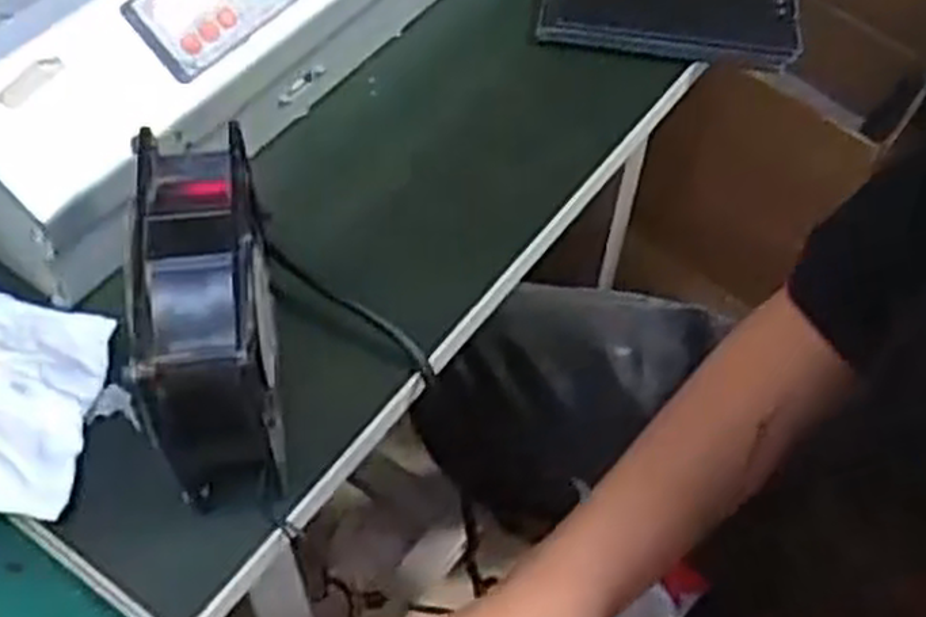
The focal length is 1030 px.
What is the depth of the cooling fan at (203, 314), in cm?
42.8
